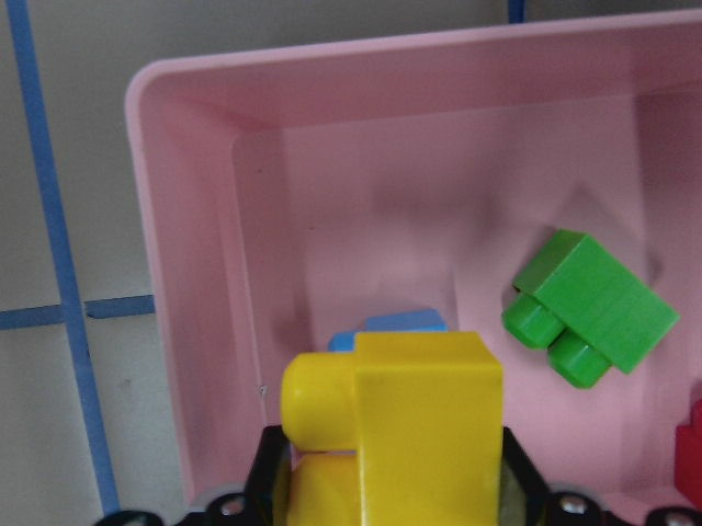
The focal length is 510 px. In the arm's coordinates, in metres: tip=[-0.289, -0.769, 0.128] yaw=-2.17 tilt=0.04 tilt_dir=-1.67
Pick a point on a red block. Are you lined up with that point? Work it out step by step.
Red block: pixel (686, 437)
Spot straight below the gripper: (393, 447)
Gap right in the image ≈ 0.171 m
Gap up in the image ≈ -0.052 m
Image right, in the arm's axes = (cos(yaw), sin(yaw)) = (cos(-2.17), sin(-2.17)) = (-0.564, -0.826)
Image up, in the arm's axes = (-sin(yaw), cos(yaw)) = (0.826, -0.564)
Move = gap right × image right + gap up × image up = 0.171 × (-0.564, -0.826) + (-0.052) × (0.826, -0.564) = (-0.139, -0.112) m
New position = tip + move = (-0.289, -0.769) + (-0.139, -0.112) = (-0.428, -0.881) m
Length of the move = √((-0.139)² + (-0.112)²) = 0.179 m
Lined up (within 0.02 m)? 0.179 ≥ 0.02, so no
